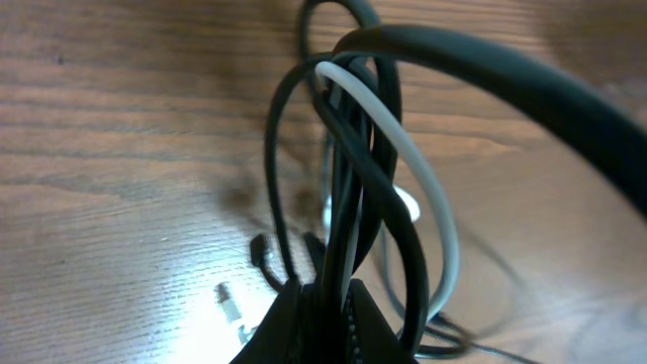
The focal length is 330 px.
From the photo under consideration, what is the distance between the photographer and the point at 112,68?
0.548ft

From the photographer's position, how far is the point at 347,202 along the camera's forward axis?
84mm

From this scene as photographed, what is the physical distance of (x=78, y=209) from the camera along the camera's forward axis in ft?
0.56

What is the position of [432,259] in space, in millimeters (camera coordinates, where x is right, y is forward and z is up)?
(82, 253, -59)

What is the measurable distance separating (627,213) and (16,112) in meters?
0.49

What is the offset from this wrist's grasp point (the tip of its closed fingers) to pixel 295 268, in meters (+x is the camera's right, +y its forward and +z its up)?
(-0.019, 0.120, -0.022)

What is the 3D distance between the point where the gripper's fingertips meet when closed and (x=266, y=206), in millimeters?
115

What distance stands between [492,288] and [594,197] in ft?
0.46

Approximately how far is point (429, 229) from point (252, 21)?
186 millimetres

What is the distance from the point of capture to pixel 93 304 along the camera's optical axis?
0.18 m

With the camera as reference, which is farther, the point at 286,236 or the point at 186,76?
the point at 286,236

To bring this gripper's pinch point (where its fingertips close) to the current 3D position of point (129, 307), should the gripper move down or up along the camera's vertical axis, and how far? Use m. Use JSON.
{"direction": "down", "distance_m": 0.037}

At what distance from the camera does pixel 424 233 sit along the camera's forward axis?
0.814ft

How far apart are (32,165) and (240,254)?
0.374 ft

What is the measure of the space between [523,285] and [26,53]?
0.38 m

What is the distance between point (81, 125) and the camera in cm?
16.6

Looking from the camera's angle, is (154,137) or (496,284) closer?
(154,137)

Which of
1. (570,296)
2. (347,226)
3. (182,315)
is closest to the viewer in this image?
(347,226)

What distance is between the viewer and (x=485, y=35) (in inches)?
9.51

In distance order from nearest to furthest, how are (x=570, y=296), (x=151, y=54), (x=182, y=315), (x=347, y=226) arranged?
(x=347, y=226) < (x=151, y=54) < (x=182, y=315) < (x=570, y=296)

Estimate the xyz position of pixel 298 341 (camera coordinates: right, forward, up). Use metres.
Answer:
(-0.006, 0.074, -0.036)

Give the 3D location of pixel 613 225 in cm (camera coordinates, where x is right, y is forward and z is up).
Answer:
(28.5, 32.2, -4.3)

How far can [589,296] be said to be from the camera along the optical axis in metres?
0.33

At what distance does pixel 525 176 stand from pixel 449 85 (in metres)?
0.11

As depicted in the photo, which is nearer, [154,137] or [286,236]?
[154,137]

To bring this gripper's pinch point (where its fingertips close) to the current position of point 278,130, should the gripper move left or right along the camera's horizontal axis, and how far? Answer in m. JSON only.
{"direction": "left", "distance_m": 0.028}

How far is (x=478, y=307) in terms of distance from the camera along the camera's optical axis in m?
0.28
